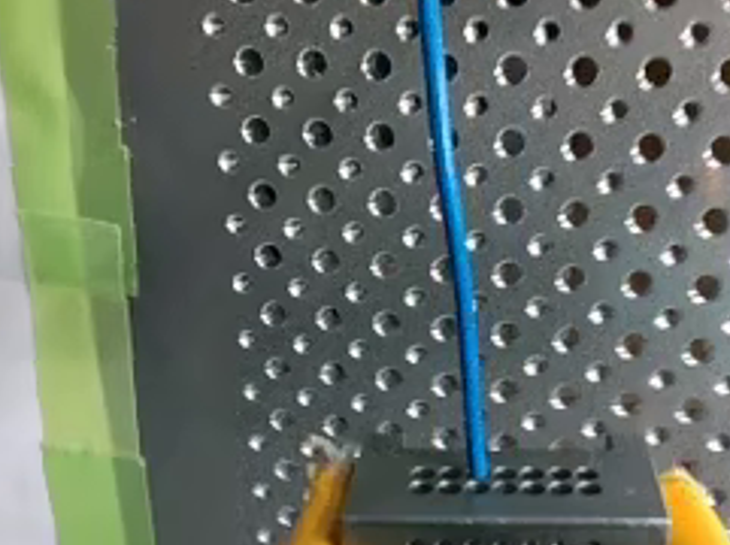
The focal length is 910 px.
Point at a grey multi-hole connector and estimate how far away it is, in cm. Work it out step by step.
Position in the image: (540, 528)
Edge pixels: (343, 515), (667, 519)
Span in the image = √((667 - 343)² + (519 - 515)²) = 324 px
Actual span ≈ 4.4 cm
Distance from the camera = focal length × actual span / span in the image = 910 × 4.4 / 324 = 12.4 cm
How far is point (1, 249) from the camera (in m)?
0.321
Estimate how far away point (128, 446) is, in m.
0.341
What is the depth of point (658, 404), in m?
0.288
